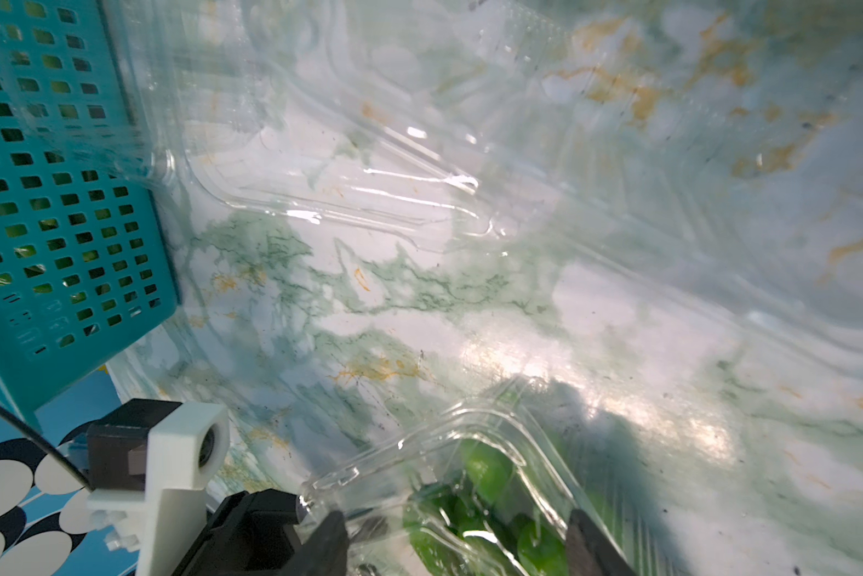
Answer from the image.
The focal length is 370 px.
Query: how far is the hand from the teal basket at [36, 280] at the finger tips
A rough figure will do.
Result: Approx. 26 cm.
